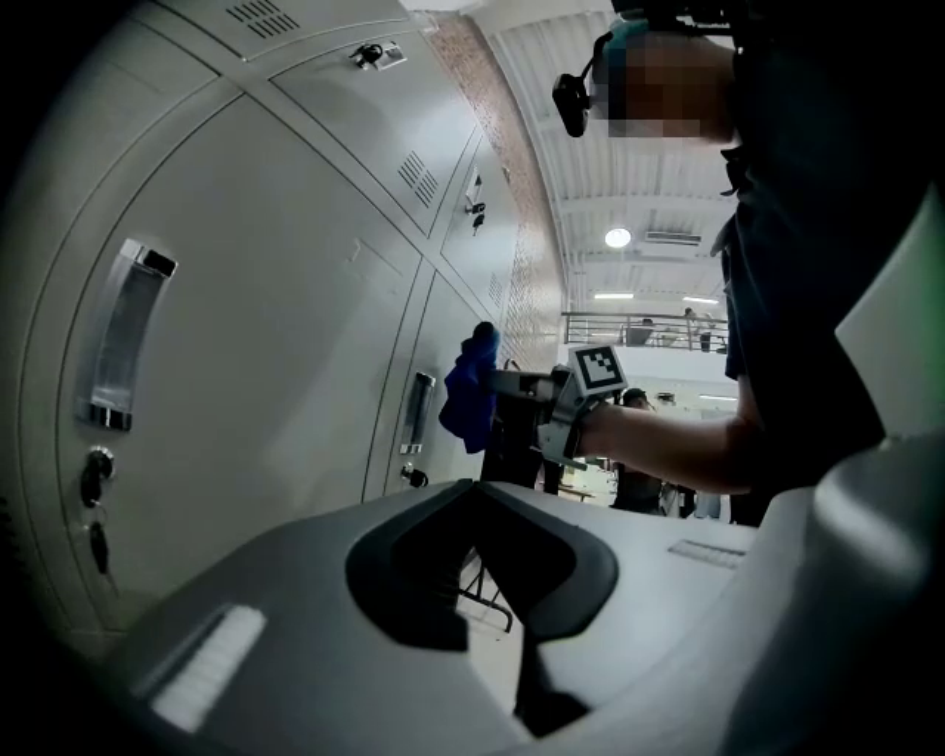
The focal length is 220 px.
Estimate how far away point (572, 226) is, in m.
4.074
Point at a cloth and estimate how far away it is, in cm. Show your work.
Location: (470, 389)
Endpoints: (462, 440), (481, 322)
Size in pixels = √((481 - 462)² + (440 - 322)²) = 120 px
True size ≈ 15.9 cm
Distance from the camera = focal length · true size / size in pixels = 220 · 15.9 / 120 = 29.1 cm
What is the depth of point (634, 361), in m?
4.673
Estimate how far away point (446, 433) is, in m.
0.352
